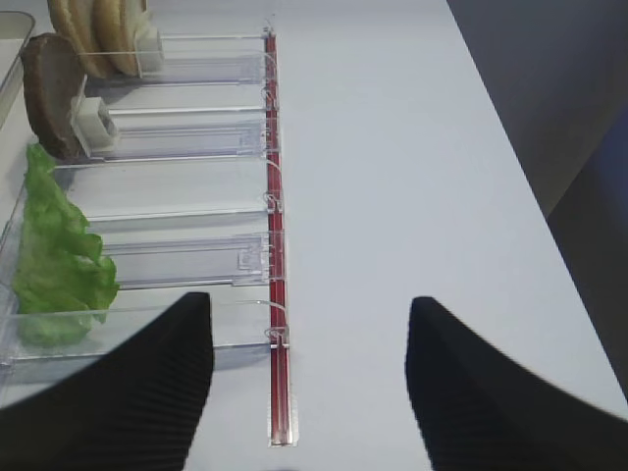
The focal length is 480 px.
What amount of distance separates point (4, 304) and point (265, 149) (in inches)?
8.38

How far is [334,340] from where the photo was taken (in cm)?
29.9

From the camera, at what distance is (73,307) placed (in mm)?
273

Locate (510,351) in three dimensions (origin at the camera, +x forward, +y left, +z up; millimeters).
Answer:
(297, -119, -81)

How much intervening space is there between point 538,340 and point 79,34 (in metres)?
0.40

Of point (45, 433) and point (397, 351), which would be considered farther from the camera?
point (397, 351)

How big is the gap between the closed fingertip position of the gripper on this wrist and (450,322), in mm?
36

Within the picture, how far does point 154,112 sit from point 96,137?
6.6 centimetres

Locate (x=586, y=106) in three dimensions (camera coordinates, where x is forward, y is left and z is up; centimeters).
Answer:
(76.1, -42.4, 18.0)

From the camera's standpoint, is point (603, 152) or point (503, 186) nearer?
point (503, 186)

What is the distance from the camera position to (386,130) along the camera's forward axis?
0.41 meters

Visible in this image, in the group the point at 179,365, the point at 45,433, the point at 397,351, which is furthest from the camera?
the point at 397,351

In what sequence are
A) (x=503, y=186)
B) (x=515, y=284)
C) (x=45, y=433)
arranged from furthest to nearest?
1. (x=503, y=186)
2. (x=515, y=284)
3. (x=45, y=433)

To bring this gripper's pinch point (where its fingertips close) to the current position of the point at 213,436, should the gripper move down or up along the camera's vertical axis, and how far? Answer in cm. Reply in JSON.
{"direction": "down", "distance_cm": 9.3}

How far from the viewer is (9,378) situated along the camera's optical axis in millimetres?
281

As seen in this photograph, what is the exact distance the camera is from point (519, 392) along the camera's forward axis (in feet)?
0.25

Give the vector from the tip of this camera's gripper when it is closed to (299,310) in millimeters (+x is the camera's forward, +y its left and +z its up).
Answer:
(188, 11, -33)

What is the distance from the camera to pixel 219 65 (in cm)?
46.6

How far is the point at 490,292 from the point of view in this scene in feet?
1.05

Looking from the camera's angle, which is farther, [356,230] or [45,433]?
[356,230]

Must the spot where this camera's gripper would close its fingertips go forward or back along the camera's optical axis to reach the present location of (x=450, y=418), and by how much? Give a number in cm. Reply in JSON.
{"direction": "back", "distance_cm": 3.2}

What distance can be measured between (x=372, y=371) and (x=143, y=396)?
0.752 feet

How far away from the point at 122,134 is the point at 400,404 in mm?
305

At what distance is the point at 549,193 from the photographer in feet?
3.05

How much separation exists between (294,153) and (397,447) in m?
0.23

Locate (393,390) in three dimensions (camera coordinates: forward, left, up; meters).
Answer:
(0.282, -0.045, -0.099)

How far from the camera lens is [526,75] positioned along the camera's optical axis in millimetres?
713
